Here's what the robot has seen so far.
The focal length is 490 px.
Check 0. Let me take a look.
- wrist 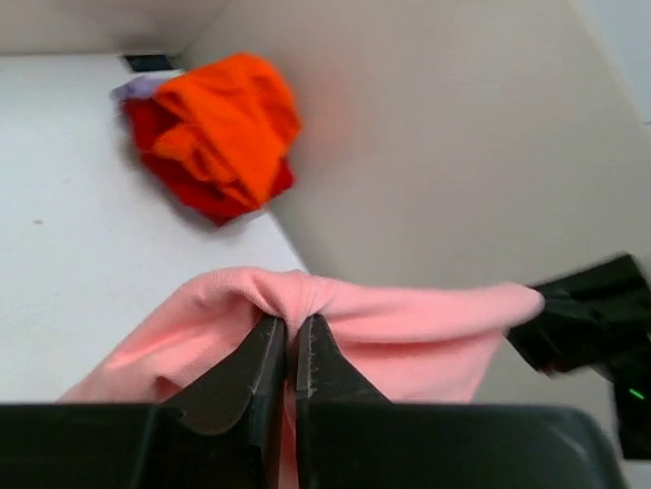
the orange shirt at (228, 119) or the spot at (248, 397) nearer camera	The spot at (248, 397)
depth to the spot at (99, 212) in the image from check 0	0.62 metres
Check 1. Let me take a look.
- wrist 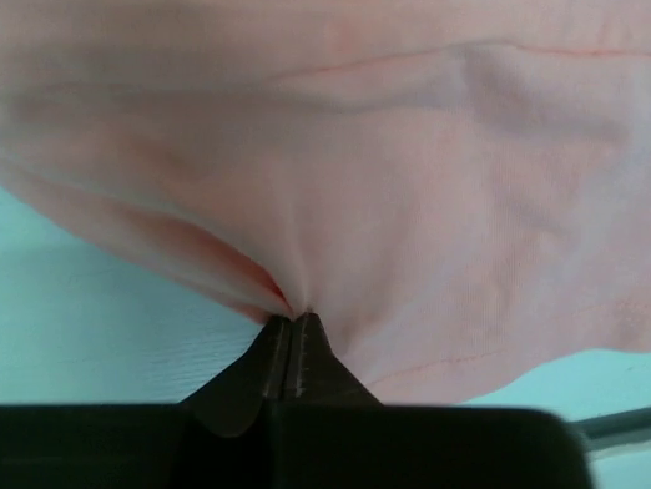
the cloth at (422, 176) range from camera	0.13 metres
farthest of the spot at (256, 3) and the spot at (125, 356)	The spot at (125, 356)
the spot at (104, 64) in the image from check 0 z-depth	0.74 metres
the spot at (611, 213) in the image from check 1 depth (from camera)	0.15 metres
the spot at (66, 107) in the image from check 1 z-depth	0.11 metres
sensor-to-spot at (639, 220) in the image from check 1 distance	0.16 metres
